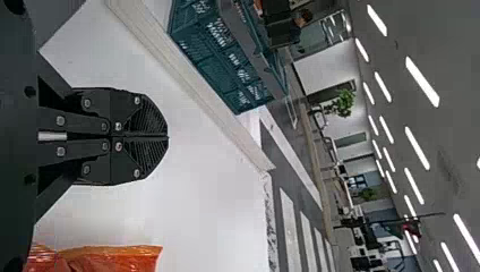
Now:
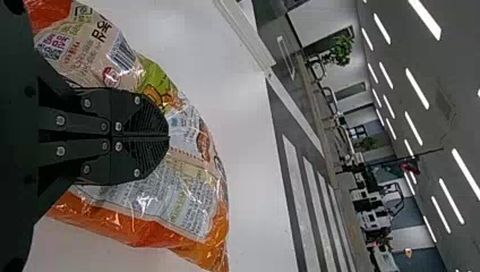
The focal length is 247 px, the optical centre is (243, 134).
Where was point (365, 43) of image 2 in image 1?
[366, 97]
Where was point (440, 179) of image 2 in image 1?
[443, 243]
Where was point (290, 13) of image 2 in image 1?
[296, 63]
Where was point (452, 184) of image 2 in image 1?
[456, 251]
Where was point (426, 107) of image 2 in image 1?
[426, 167]
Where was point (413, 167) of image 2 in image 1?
[414, 229]
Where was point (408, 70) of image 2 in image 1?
[408, 129]
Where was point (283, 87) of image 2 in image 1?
[283, 136]
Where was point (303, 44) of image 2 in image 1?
[307, 92]
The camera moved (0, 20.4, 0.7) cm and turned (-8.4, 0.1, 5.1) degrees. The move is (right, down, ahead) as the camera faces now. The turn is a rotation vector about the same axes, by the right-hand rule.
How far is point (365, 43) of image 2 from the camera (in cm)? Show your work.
Match in image 1: (366, 97)
Lens distortion: small
With the camera's turn undone = (366, 97) rotated by (8.4, -0.1, -5.1) degrees = (364, 48)
Disparity in y = 48 - 43 = 5 px, too small to triangulate
Estimated depth: about 928.1 cm
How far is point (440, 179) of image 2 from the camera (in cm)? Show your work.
Match in image 1: (443, 243)
Lens distortion: small
With the camera's turn undone = (443, 243) rotated by (8.4, -0.1, -5.1) degrees = (440, 185)
Disparity in y = 185 - 179 = 6 px, too small to triangulate
Estimated depth: about 698.4 cm
